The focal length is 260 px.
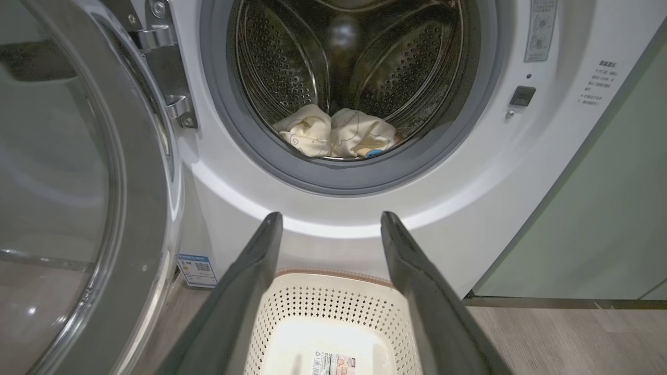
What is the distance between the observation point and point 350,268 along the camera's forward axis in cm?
46.1

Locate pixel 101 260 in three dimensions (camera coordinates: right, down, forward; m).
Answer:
(-0.206, 0.069, 0.220)

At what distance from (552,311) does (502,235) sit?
0.397 metres

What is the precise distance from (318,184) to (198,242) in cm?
24.2

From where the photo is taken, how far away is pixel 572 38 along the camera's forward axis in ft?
0.760

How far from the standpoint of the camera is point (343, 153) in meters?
0.420

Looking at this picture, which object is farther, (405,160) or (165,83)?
(405,160)

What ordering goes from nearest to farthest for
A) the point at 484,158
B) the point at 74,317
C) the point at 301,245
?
the point at 74,317 → the point at 484,158 → the point at 301,245

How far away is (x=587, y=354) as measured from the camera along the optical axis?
0.507 m

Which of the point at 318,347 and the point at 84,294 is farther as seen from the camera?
the point at 318,347

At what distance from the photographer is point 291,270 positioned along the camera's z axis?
17.74 inches

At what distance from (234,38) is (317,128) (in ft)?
0.553

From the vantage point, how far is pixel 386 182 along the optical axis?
360 mm

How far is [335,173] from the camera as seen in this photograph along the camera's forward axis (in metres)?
0.394

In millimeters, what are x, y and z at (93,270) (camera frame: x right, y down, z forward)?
(-211, 77, 216)

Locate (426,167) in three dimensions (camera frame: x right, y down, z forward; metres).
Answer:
(0.127, -0.020, 0.344)

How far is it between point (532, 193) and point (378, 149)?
22.3 centimetres

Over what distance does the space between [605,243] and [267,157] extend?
57.0 cm

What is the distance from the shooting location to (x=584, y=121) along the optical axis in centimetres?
27.3

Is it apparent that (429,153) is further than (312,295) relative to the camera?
No

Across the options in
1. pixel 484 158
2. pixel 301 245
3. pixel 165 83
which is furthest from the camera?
pixel 301 245

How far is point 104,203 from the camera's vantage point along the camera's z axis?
0.222m

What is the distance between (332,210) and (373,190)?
73 millimetres
